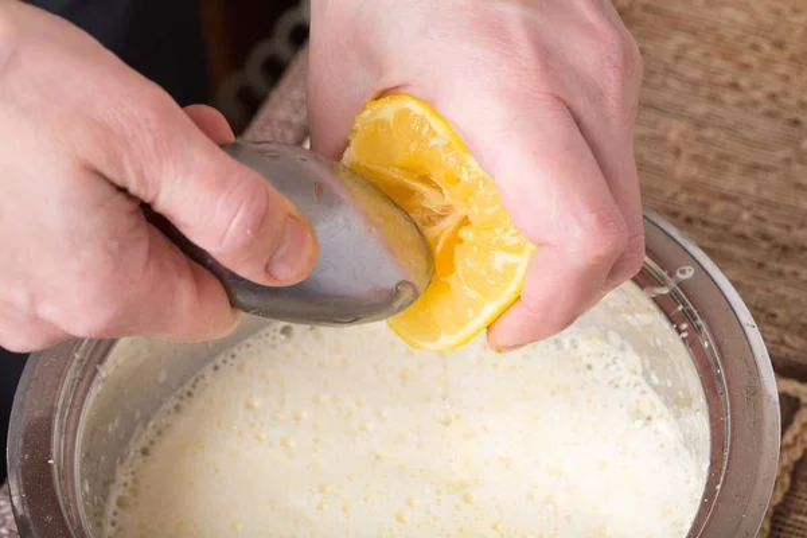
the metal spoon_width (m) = 0.040
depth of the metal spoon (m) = 0.373
